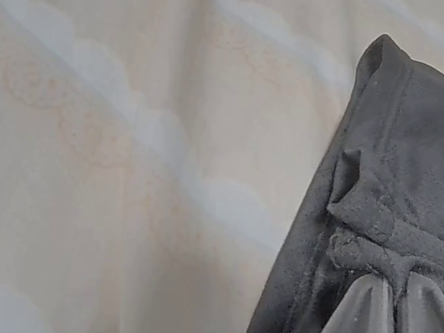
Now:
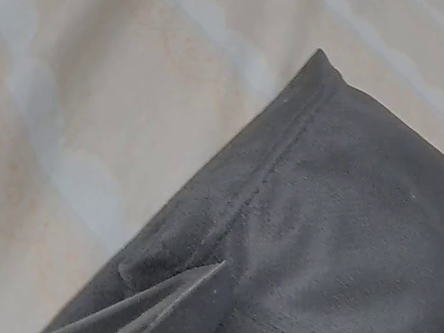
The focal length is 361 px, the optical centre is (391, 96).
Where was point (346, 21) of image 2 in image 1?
[379, 1]
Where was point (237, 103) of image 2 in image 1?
[324, 99]
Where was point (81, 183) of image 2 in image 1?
[232, 201]
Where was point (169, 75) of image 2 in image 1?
[262, 88]
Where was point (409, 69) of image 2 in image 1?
[440, 33]
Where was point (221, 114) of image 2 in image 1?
[316, 111]
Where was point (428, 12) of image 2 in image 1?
out of view
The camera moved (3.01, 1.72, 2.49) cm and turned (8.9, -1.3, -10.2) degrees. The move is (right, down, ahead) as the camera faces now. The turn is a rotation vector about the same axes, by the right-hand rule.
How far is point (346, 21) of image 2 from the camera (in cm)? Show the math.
Match in image 1: (379, 1)
Lens distortion: small
Without the rotation = (379, 1) rotated by (-8.9, 1.3, 10.2) degrees = (399, 59)
Disparity in x = 399 - 346 = 53 px
Pixels from centre = 399 - 391 = 8 px
Depth = (focal length · move right - pixels from centre · move ahead) / disparity = (361 · 3.01 - 8 · 2.49) / 53 = (1086.61 - 19.92) / 53 = 1066.69 / 53 = 20.1 cm
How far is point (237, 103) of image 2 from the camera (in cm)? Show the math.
Match in image 1: (324, 99)
Lens distortion: too large to triangulate
Depth by eye ≈ 12.7 cm
